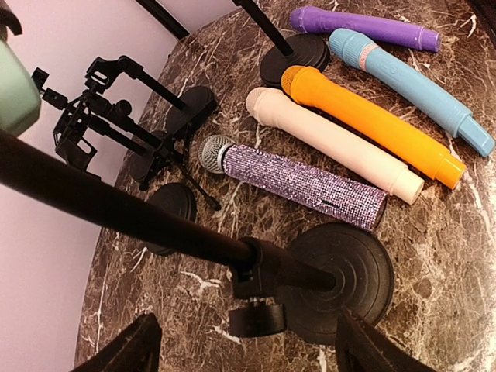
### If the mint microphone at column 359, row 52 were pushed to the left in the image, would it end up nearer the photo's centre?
Yes

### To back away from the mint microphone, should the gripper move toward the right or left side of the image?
Left

